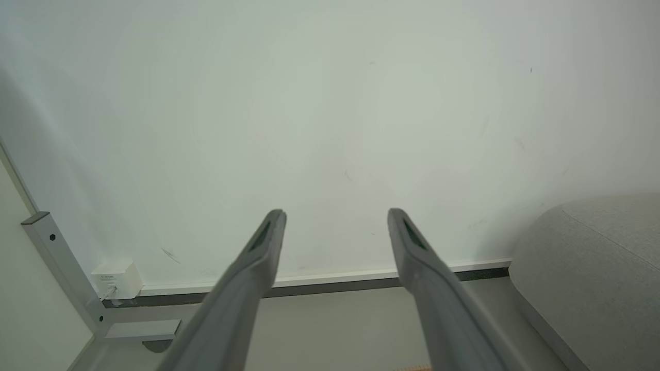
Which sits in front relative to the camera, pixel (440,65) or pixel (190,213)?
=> Pixel (440,65).
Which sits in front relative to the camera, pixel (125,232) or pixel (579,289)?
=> Pixel (579,289).
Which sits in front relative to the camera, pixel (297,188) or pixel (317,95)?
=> Pixel (317,95).
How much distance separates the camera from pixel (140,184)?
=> 56.0 centimetres.
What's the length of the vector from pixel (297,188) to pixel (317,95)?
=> 21.3 centimetres.
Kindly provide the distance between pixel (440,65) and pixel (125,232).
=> 82.4 centimetres.
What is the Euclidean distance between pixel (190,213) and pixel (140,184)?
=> 12.4 centimetres.
